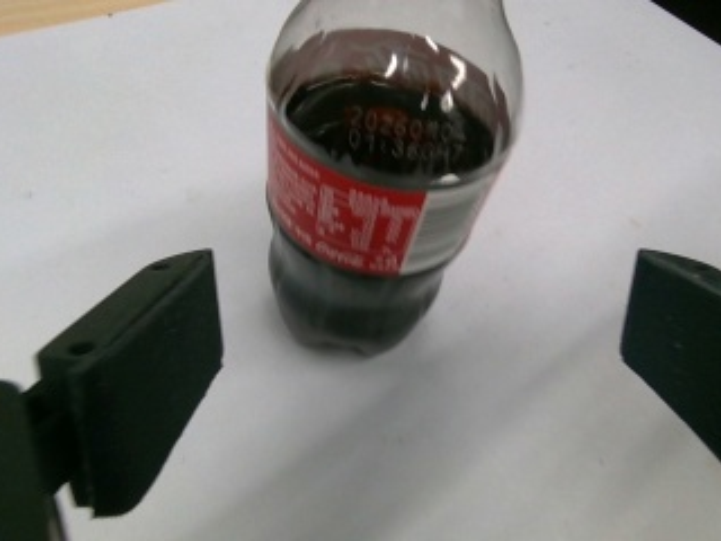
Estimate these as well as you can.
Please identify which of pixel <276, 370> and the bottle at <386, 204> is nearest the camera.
The bottle at <386, 204> is closest.

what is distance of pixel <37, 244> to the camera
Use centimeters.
19.6 cm or so.

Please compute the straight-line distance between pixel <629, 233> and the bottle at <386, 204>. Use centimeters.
Roughly 19.1 cm in a straight line.

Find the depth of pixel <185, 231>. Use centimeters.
20.9 cm from the camera.

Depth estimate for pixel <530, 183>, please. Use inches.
Estimated at 9.9 in.

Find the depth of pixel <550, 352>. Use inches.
I'd say 7.8 in.

